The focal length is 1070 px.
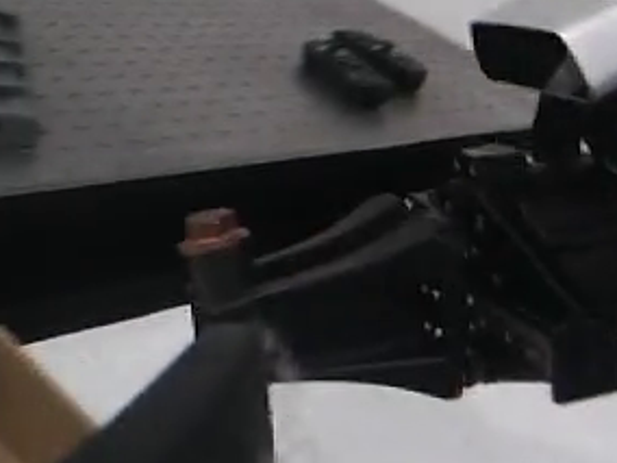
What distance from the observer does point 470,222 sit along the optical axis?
1.076 ft

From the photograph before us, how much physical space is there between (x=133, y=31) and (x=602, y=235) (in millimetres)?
641

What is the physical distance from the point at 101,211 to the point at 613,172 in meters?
0.407

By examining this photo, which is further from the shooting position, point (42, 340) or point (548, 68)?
point (42, 340)

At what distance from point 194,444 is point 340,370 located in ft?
0.749

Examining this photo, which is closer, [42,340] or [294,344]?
[294,344]

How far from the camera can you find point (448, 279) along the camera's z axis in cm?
31.9

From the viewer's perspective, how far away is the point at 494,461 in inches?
23.52

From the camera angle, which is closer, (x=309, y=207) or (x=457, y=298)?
(x=457, y=298)

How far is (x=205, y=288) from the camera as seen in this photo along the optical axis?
0.319m

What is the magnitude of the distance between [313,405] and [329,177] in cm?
21.9

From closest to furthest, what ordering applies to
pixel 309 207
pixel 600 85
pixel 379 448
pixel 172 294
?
pixel 600 85, pixel 379 448, pixel 172 294, pixel 309 207

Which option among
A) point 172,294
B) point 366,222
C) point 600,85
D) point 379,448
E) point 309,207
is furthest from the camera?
point 309,207

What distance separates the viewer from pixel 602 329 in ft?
1.052

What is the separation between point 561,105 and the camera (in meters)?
0.324

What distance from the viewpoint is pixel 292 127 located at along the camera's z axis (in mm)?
800

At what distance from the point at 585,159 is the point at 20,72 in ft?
1.565

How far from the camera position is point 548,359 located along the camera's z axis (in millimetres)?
321

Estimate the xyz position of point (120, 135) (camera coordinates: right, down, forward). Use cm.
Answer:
(-12.0, -6.3, 71.9)

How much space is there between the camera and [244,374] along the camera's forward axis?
10.9 cm

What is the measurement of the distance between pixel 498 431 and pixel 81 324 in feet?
0.801

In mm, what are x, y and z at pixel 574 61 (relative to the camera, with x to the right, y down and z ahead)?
(77, -49, 302)

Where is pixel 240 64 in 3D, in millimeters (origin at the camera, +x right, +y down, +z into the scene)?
(-57, -138, 890)
